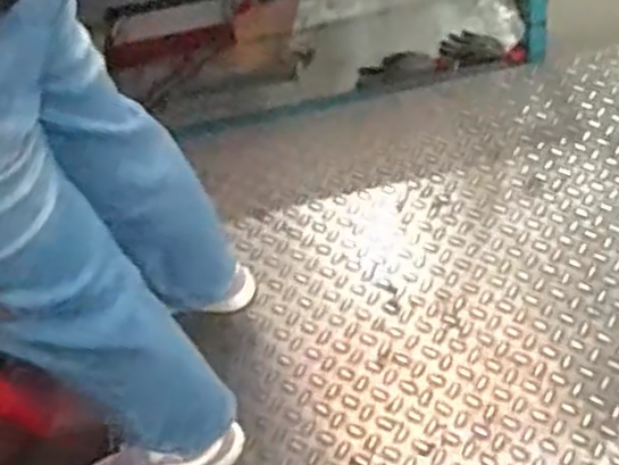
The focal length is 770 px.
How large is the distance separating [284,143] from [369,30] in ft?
1.529

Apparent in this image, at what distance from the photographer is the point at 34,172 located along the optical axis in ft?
2.454

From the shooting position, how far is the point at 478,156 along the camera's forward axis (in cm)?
144.2

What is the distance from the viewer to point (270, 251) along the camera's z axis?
1.412m

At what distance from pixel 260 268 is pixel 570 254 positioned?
541 mm

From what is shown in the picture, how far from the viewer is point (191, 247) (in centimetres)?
123.2

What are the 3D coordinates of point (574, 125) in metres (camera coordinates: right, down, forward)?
(0.517, -0.210, 1.456)

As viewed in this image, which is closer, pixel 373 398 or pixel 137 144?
pixel 137 144

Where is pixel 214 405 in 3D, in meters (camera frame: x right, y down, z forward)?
(-0.124, 0.237, 1.095)

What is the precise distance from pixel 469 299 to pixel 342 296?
0.219 meters

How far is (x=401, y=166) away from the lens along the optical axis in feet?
4.816

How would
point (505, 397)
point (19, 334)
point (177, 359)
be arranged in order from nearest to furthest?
point (19, 334) → point (177, 359) → point (505, 397)

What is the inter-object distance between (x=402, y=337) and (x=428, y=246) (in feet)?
0.592

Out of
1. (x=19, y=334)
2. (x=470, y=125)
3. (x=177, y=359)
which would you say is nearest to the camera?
(x=19, y=334)

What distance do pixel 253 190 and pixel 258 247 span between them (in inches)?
5.28

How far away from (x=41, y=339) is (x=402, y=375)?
0.568 m

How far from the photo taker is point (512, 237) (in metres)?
1.323

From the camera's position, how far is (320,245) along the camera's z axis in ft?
4.616

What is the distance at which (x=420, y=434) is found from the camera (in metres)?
1.169

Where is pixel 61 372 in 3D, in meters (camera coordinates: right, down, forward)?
(-0.268, 0.157, 0.925)

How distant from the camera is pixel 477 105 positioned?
153.3cm

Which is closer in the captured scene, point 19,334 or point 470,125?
point 19,334
